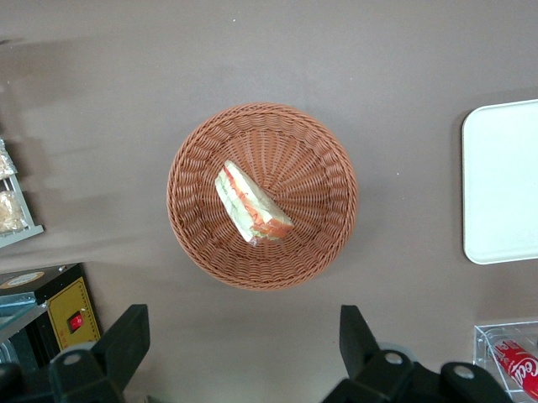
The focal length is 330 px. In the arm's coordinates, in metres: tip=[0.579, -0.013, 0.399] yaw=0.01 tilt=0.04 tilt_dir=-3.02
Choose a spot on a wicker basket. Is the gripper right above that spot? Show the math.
Wicker basket: at (197, 253)
Where the gripper would land: (269, 207)
Error right in the image ≈ -0.118 m
Error up in the image ≈ -0.083 m
Image right, in the arm's axes = (cos(yaw), sin(yaw)) = (cos(0.01), sin(0.01)) = (1.000, 0.010)
Image up, in the arm's axes = (-sin(yaw), cos(yaw)) = (-0.010, 1.000)
Move = error right × image right + error up × image up = -0.118 × (1.000, 0.010) + (-0.083) × (-0.010, 1.000) = (-0.117, -0.084) m
Target = tip + move = (0.579, -0.013) + (-0.117, -0.084) = (0.462, -0.097) m
Distance to move = √((-0.117)² + (-0.084)²) = 0.144 m
Lined up (within 0.02 m)? 0.144 ≥ 0.02, so no
